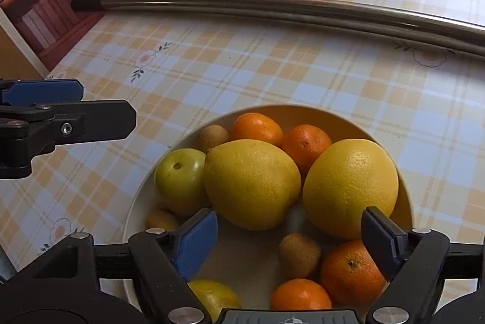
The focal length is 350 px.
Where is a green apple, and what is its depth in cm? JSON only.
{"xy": [179, 179], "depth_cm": 22.3}
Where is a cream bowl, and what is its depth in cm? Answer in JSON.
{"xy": [346, 127], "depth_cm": 24.0}
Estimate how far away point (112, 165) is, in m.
0.304
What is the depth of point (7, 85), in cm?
17.1
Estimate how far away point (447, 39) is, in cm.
28.6
